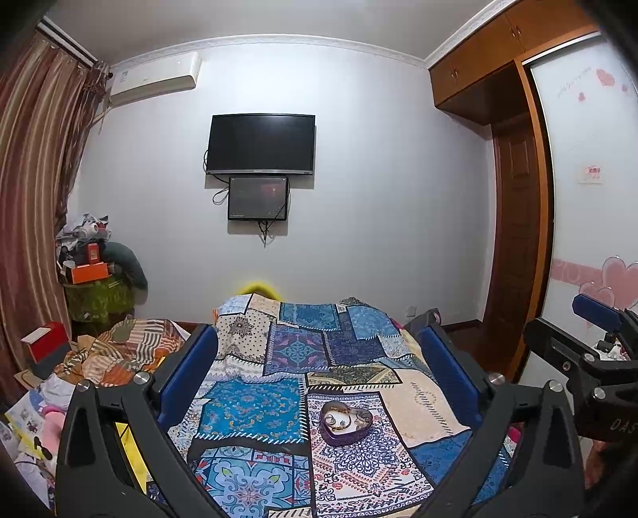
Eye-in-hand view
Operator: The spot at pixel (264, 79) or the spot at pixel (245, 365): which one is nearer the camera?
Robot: the spot at pixel (245, 365)
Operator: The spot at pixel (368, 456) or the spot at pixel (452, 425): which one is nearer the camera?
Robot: the spot at pixel (368, 456)
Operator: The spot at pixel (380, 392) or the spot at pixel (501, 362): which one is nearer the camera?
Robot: the spot at pixel (380, 392)
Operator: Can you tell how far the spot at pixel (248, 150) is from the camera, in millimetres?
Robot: 1484 mm
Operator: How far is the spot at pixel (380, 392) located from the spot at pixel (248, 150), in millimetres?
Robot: 1555 mm
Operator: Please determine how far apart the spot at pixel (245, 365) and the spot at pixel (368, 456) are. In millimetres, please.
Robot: 478 mm
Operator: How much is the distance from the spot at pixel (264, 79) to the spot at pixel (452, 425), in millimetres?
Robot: 2150 mm
